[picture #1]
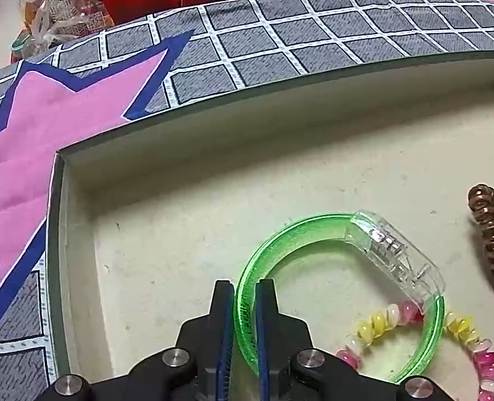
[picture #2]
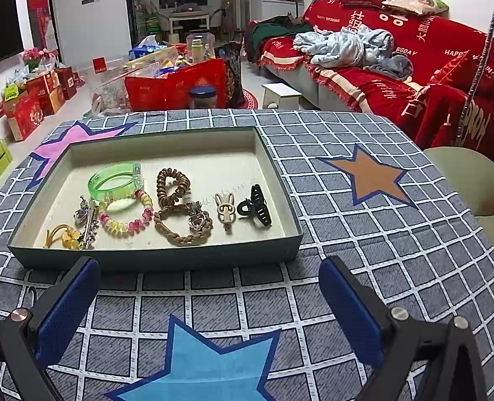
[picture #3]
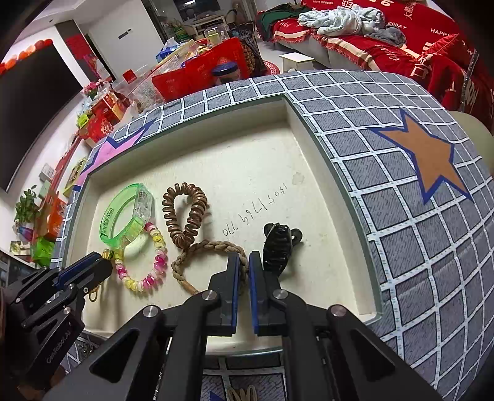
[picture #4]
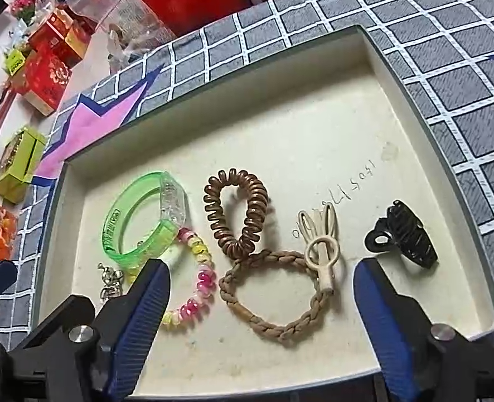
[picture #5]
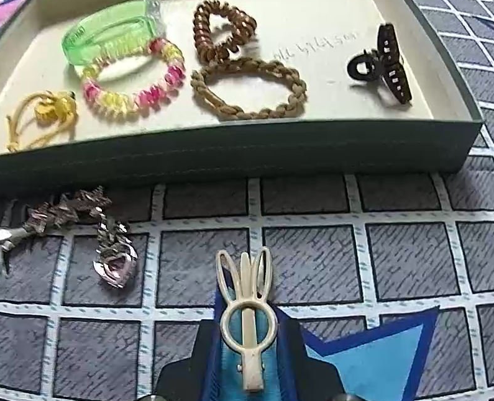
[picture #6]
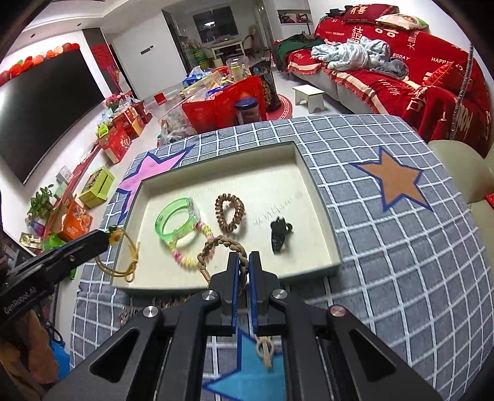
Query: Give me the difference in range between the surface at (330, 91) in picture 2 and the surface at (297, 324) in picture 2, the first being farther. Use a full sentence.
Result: Taking the surface at (297, 324) in picture 2 as the reference, the surface at (330, 91) in picture 2 is farther away by 45.2 inches.
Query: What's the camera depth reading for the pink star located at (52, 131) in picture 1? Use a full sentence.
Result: The z-distance from the camera to the pink star located at (52, 131) in picture 1 is 7.8 inches.
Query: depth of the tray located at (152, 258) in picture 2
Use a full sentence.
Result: The tray located at (152, 258) in picture 2 lies at roughly 8.0 inches from the camera.
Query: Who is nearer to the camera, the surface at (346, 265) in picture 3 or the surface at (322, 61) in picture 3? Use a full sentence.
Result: Out of the surface at (346, 265) in picture 3 and the surface at (322, 61) in picture 3, closest to the camera is the surface at (346, 265) in picture 3.
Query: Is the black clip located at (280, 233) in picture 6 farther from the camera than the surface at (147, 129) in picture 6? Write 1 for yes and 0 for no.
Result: 0
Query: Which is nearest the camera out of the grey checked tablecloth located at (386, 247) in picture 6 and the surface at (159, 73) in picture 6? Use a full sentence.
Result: The nearer to the camera, of the grey checked tablecloth located at (386, 247) in picture 6 and the surface at (159, 73) in picture 6, is the grey checked tablecloth located at (386, 247) in picture 6.
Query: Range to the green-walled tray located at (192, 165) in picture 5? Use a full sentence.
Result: The depth at the green-walled tray located at (192, 165) in picture 5 is 6.4 inches.
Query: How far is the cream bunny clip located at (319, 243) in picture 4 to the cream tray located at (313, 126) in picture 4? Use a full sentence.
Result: The cream bunny clip located at (319, 243) in picture 4 and the cream tray located at (313, 126) in picture 4 sit about 3.4 inches from each other.
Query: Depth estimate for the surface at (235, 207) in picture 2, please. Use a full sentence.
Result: The picture puts the surface at (235, 207) in picture 2 at a depth of 11.3 inches.
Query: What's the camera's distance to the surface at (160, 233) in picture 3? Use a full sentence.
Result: The depth of the surface at (160, 233) in picture 3 is 6.1 inches.
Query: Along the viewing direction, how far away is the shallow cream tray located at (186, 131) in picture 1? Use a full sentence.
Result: Along the camera's viewing axis, the shallow cream tray located at (186, 131) in picture 1 is 6.0 inches out.
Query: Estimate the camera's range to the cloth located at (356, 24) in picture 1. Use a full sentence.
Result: Looking through the camera, the cloth located at (356, 24) in picture 1 is about 9.8 inches away.
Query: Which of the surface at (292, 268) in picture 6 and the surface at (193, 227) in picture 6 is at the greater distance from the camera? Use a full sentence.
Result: Ranking the surface at (292, 268) in picture 6 and the surface at (193, 227) in picture 6 by depth, the farther comes out as the surface at (193, 227) in picture 6.
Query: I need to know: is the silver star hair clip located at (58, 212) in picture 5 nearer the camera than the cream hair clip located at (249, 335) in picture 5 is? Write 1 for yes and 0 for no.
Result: 0
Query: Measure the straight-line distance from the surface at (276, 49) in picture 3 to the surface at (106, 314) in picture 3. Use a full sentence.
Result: The actual distance between the surface at (276, 49) in picture 3 and the surface at (106, 314) in picture 3 is close to 114.7 inches.
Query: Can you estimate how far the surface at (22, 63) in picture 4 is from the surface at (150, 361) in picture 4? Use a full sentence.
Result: Measured point to point, the surface at (150, 361) in picture 4 and the surface at (22, 63) in picture 4 are 102.4 inches apart.
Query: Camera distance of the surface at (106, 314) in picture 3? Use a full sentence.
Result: Relative to the camera, the surface at (106, 314) in picture 3 sits at a depth of 5.4 inches.
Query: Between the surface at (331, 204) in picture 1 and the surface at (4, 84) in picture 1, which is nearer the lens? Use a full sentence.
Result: Looking at the surface at (4, 84) in picture 1 and the surface at (331, 204) in picture 1, the camera sits closer to the surface at (331, 204) in picture 1.
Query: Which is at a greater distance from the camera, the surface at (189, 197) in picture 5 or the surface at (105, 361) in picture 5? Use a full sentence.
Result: For the surface at (189, 197) in picture 5 versus the surface at (105, 361) in picture 5, the deeper object is the surface at (189, 197) in picture 5.
